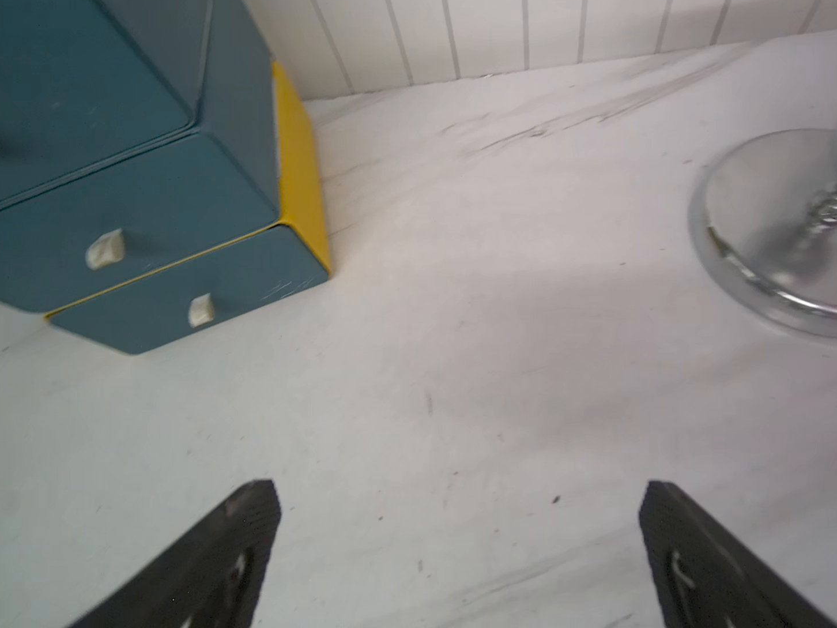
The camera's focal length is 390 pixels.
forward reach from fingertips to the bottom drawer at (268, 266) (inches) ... 8.0
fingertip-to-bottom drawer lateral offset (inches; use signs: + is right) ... -5.8
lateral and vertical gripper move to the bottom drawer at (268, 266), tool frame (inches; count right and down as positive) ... (-5.8, 1.3)
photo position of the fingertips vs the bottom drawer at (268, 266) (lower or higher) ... lower
